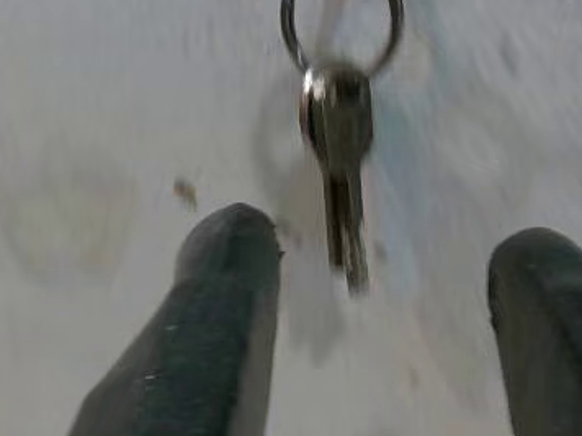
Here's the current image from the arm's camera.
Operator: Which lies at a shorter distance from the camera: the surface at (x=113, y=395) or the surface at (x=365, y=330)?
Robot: surface at (x=113, y=395)
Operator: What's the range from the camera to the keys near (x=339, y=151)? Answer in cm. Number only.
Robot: 13.5
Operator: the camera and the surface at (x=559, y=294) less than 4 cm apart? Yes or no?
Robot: no
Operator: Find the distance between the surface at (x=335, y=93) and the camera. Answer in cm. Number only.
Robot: 13.2
